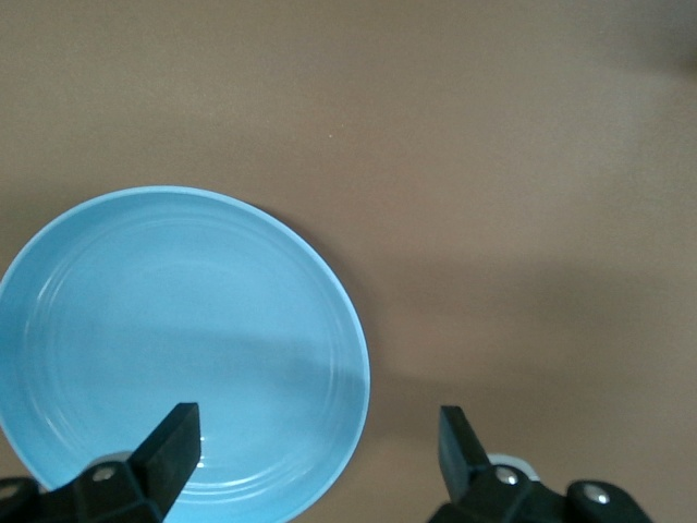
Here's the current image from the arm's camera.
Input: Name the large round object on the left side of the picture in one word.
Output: Plate
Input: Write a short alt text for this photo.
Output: Blue plate beneath black gripper fingers
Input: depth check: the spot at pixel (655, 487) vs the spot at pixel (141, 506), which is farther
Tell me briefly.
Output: Probably the spot at pixel (655, 487).
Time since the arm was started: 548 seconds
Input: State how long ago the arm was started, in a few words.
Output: 548 seconds ago
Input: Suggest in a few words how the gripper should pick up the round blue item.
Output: Grip it by the rim
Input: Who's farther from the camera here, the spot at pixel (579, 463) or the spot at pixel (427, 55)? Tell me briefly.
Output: Probably the spot at pixel (579, 463).
